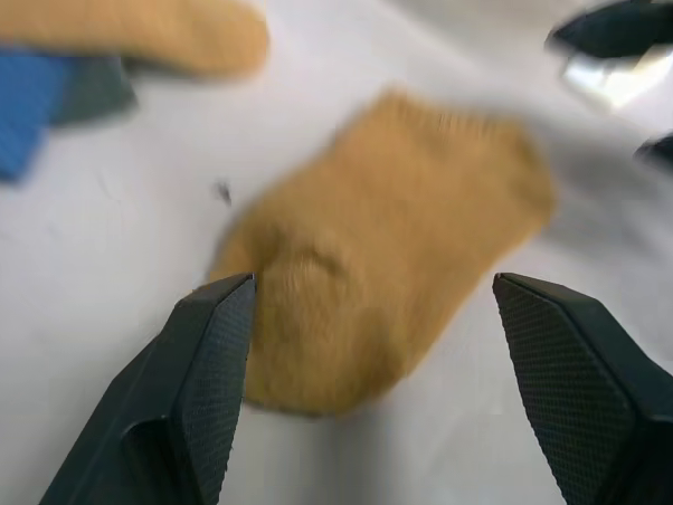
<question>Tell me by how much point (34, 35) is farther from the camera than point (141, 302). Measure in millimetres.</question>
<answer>About 30 millimeters</answer>
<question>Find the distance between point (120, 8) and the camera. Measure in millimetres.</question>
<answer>About 157 millimeters</answer>
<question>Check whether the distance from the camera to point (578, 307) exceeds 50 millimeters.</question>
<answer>Yep</answer>
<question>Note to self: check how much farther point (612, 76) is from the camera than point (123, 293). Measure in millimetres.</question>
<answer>About 216 millimeters</answer>
